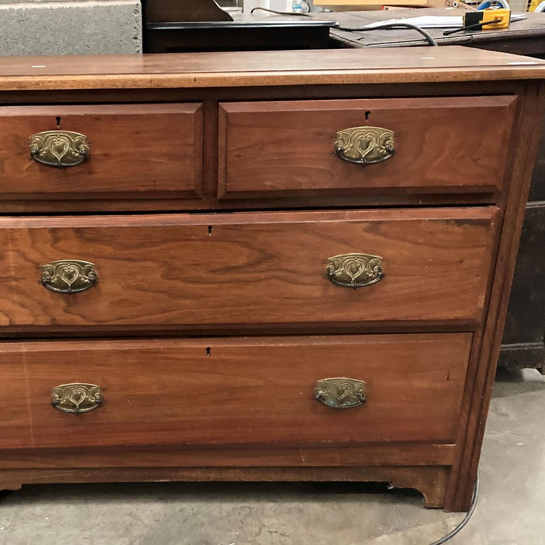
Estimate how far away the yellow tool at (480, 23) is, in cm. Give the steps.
Edge pixels: (443, 32), (509, 25)
Actual span across the view ≈ 14.4 cm
Apparent span = √((509 - 443)² + (32 - 25)²) = 66 px
Focal length ≈ 610 px
Distance = focal length · actual span / apparent span = 610 · 14.4 / 66 = 133.1 cm
